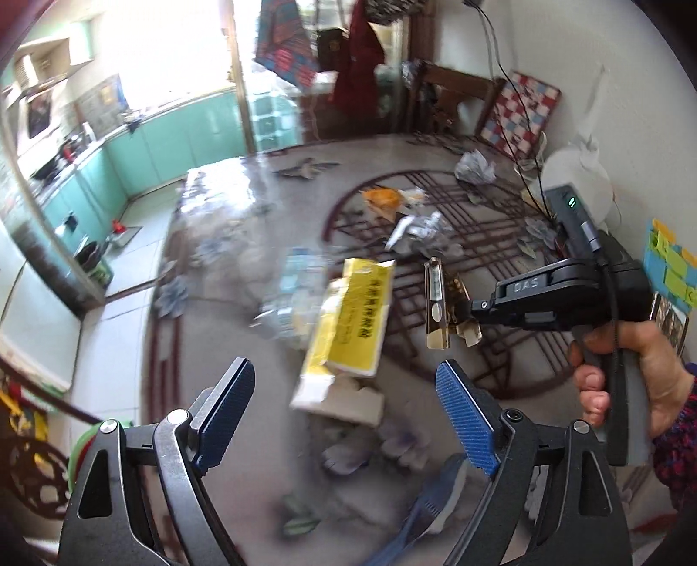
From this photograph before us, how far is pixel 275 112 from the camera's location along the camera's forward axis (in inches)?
35.74

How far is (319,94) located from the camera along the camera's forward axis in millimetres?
863

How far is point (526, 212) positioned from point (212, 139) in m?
2.516

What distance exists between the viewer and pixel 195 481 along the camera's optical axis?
0.150 feet

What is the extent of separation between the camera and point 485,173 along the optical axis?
1.363 feet

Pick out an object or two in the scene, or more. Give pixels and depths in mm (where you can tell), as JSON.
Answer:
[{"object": "patterned cloth", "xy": [478, 244], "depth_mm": 340}, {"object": "brown box", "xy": [438, 304], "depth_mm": 223}, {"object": "clear plastic bag", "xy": [297, 296]}, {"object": "yellow medicine box", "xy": [349, 323], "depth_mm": 204}, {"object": "dark wooden chair", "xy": [31, 470]}]

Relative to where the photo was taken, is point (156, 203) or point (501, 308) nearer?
point (501, 308)

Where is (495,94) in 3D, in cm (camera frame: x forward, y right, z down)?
(54.5, 44.9, -56.9)

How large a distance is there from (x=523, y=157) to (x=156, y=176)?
281.5 centimetres

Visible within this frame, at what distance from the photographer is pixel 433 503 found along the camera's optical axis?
0.507 ft

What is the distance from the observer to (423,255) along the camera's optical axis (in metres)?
0.325

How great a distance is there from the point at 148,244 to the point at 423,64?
1.976 m

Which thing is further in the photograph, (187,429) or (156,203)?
(156,203)

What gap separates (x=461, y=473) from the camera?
169 millimetres

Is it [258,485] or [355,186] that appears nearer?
[258,485]

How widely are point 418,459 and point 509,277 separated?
251mm

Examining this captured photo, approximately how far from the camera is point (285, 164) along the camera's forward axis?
0.500m

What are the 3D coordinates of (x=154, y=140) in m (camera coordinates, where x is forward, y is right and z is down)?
(1.704, -1.722, -1.324)
